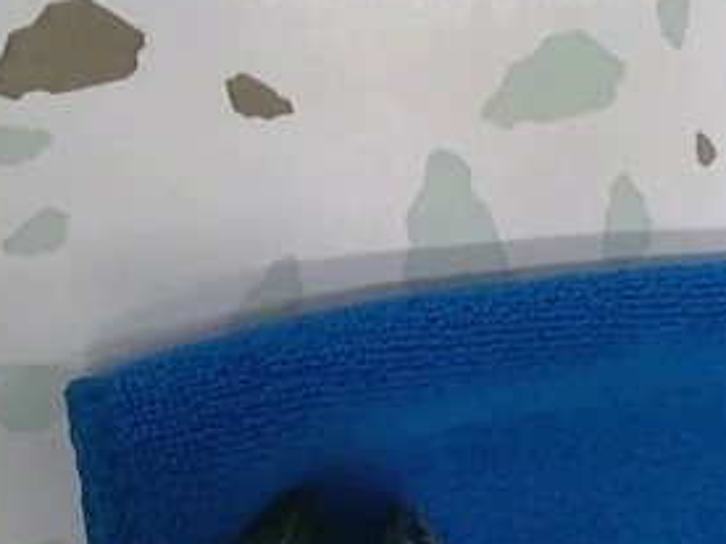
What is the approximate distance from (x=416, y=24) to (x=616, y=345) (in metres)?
0.054

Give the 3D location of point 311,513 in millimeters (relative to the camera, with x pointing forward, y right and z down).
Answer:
(139, -7, 33)

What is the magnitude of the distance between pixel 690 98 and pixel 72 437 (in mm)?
99

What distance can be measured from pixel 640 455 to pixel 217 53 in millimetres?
87

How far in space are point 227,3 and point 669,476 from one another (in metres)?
0.097

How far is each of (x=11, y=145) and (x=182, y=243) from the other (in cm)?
2.4

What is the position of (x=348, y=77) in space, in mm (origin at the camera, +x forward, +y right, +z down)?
(138, -2, -25)

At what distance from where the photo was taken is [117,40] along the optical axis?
13.0 cm

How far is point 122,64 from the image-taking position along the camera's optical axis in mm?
131

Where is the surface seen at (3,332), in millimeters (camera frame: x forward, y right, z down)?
(136, -47, 8)

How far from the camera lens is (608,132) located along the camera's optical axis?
148mm

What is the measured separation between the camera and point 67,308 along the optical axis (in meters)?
0.137

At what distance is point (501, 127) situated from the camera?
14.4 centimetres

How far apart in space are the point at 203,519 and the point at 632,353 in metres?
0.067

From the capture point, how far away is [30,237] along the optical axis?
0.133 m

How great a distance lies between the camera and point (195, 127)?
13.5cm

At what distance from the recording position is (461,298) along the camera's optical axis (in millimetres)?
144

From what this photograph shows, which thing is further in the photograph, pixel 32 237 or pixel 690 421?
pixel 690 421

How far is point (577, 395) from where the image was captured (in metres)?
0.151

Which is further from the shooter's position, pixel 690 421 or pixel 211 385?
pixel 690 421
